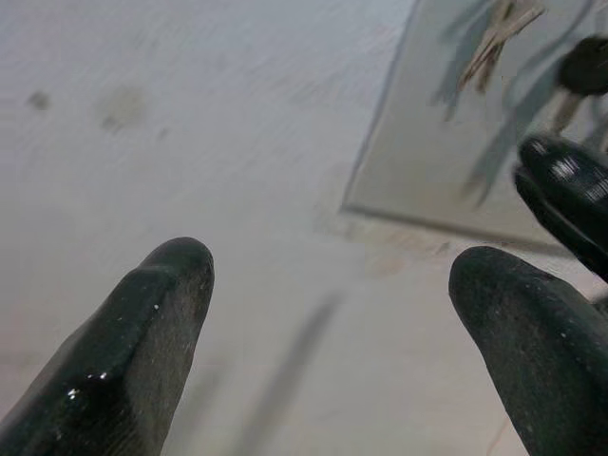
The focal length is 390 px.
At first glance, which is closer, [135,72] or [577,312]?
[577,312]

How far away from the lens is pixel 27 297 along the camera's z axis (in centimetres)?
26.2

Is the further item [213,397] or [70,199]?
[213,397]

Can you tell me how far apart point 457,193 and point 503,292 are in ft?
0.683

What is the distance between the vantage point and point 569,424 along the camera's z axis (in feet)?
0.201

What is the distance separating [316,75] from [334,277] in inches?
5.78

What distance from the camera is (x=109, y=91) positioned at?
21.2 cm

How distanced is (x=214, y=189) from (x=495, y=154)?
191 millimetres

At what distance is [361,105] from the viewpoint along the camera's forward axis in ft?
0.776

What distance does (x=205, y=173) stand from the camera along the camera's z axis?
0.241 meters

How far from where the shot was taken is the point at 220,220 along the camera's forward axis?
10.16 inches

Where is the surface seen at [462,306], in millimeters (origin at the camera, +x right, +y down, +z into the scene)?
(39, 20, 99)

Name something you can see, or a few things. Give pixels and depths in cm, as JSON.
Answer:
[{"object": "grey board", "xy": [446, 161], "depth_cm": 26.1}]

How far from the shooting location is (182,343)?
0.263 feet

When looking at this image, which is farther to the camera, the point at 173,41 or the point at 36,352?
the point at 36,352

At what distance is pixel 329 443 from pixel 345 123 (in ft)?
1.057

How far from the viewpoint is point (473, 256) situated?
95 millimetres

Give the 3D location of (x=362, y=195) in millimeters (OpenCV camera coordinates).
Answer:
(37, -22, 266)
